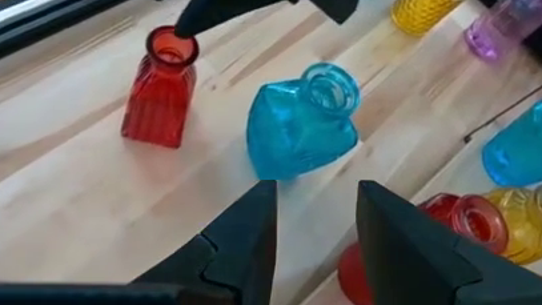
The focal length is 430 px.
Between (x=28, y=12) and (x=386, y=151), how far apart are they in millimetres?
372

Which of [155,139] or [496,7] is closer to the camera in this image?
[155,139]

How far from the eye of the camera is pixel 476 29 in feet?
1.920

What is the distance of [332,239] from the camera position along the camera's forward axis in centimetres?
39.9

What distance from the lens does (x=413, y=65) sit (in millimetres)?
537

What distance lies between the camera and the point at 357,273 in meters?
0.324

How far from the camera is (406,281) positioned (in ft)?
0.249

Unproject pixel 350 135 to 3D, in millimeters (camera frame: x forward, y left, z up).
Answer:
(339, -63, 14)

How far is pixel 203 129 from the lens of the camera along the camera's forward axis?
1.323ft

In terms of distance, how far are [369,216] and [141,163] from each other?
30.9 cm

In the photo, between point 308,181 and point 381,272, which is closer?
point 381,272

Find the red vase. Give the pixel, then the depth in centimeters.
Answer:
(160,88), 31.9 centimeters

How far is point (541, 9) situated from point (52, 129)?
0.567m

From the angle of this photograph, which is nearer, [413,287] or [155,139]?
[413,287]

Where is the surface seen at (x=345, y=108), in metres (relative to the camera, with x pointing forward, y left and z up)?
(0.309, -0.054, 0.032)

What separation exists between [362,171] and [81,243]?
0.266 metres

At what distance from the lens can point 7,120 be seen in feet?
1.148

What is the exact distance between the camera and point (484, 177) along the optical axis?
48.8 cm

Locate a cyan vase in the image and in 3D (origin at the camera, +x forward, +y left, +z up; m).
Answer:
[302, 121], at (0.317, -0.024, 0.023)
